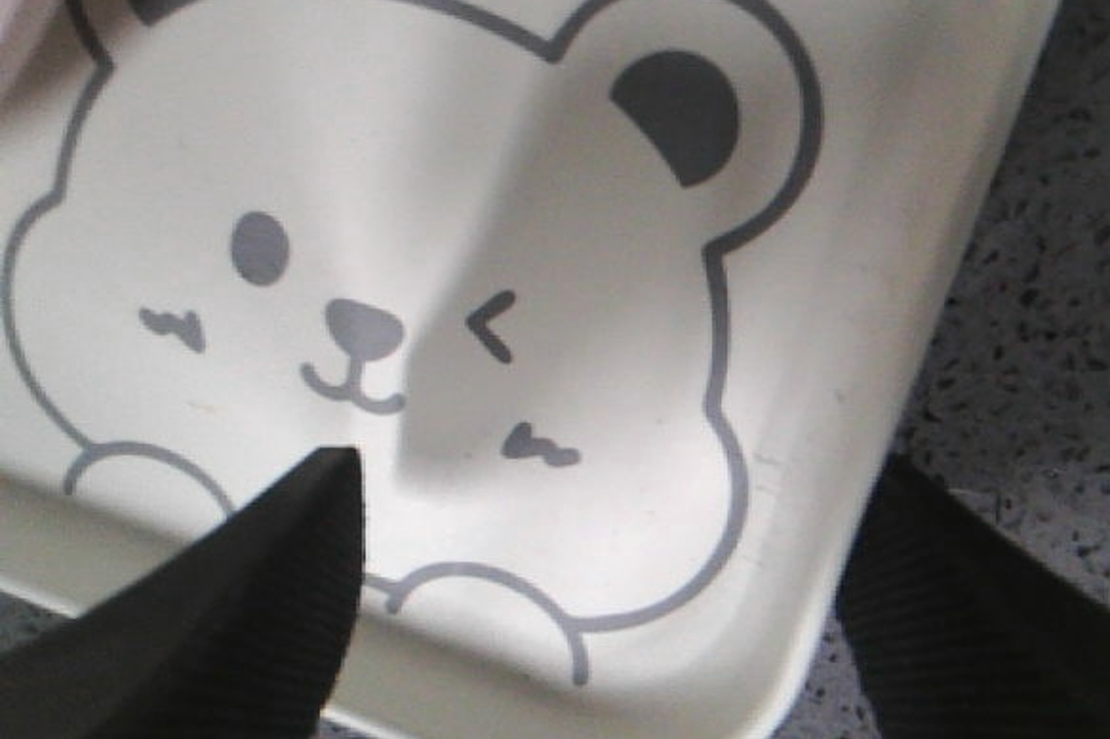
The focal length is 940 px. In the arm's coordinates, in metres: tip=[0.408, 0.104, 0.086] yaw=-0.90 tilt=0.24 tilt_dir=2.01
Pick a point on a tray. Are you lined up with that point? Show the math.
Tray: pixel (962, 105)
Going straight down, the gripper lands at: (640, 446)
Gap right in the picture ≈ 0.037 m
Gap up in the picture ≈ 0.052 m
Picture right, in the arm's axes = (cos(yaw), sin(yaw)) = (cos(-0.90), sin(-0.90)) = (0.622, -0.783)
Picture up, in the arm's axes = (-sin(yaw), cos(yaw)) = (0.783, 0.622)
Move = gap right · picture right + gap up · picture up = 0.037 · (0.622, -0.783) + 0.052 · (0.783, 0.622) = (0.064, 0.003) m
Goal = tip + move = (0.408, 0.104) + (0.064, 0.003) = (0.472, 0.107) m
Length of the move = √(0.064² + 0.003²) = 0.064 m
Lined up (within 0.02 m)? 0.064 ≥ 0.02, so no
